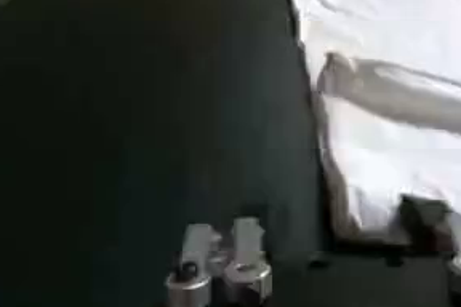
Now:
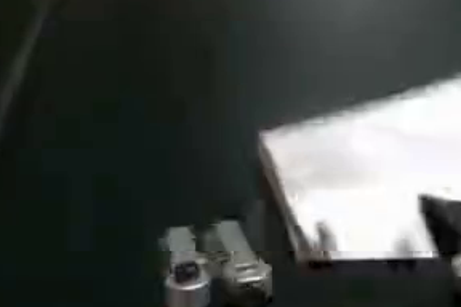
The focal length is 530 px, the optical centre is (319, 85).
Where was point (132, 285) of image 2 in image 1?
[11, 231]
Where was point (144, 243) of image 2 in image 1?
[46, 192]
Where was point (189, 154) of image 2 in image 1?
[135, 121]
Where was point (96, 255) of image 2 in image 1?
out of view
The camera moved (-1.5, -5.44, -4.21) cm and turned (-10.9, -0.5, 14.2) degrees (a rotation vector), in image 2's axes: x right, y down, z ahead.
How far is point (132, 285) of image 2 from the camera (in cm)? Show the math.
Same point in image 1: (11, 231)
Lens distortion: small
Corrected for the turn = (11, 231) rotated by (10.9, 0.5, -14.2) degrees = (62, 193)
Disparity in y = 193 − 285 = -92 px
Pixels from centre = 193 − 85 = 108 px
Depth = (focal length × move down − pixels from centre × move ahead) ÷ disparity = (530 × (-5.44) − 108 × (-4.21)) ÷ (-92) = (-2883.2 − (-454.68)) ÷ (-92) = -2428.52 ÷ (-92) = 26.4 cm
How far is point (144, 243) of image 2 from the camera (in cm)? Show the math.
Same point in image 1: (46, 192)
Lens distortion: small
Corrected for the turn = (46, 192) rotated by (10.9, 0.5, -14.2) degrees = (81, 151)
Disparity in y = 151 − 243 = -92 px
Pixels from centre = 151 − 85 = 66 px
Depth = (focal length × move down − pixels from centre × move ahead) ÷ disparity = (530 × (-5.44) − 66 × (-4.21)) ÷ (-92) = (-2883.2 − (-277.86)) ÷ (-92) = -2605.34 ÷ (-92) = 28.3 cm
